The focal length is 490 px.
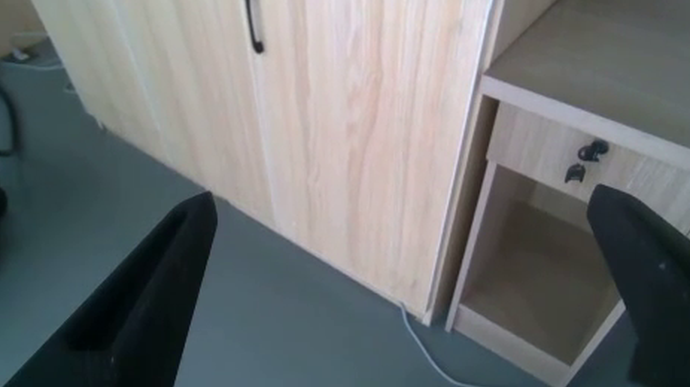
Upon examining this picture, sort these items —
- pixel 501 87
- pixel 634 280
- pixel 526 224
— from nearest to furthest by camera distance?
pixel 634 280 < pixel 501 87 < pixel 526 224

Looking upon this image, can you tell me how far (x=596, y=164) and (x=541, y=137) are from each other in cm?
7.3

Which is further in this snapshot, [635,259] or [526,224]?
[526,224]

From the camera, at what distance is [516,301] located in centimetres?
96.5

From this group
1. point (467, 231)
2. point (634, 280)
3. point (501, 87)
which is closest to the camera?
point (634, 280)

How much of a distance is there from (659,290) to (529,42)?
0.637 m

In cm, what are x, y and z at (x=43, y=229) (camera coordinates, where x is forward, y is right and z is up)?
(121.9, -73.8, -9.1)

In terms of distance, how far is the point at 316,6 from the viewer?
0.701 m

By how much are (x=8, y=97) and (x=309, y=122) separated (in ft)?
3.998

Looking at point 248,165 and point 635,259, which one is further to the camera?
point 248,165

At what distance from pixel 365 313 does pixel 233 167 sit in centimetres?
42.9

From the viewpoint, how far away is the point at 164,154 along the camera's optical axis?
49.10 inches

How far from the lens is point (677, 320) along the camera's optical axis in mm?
92

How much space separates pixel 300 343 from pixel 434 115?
0.579m

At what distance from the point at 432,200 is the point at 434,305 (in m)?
0.281

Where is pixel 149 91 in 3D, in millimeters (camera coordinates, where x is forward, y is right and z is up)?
(1110, -428, 223)

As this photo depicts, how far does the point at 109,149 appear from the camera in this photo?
1.400m

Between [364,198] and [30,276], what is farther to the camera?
[30,276]

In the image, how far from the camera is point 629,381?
941mm

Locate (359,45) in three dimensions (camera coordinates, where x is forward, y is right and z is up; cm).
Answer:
(69.6, 2.2, 20.3)

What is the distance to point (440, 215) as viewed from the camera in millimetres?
797

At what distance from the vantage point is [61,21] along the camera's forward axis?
1.161 metres

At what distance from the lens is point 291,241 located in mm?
1195
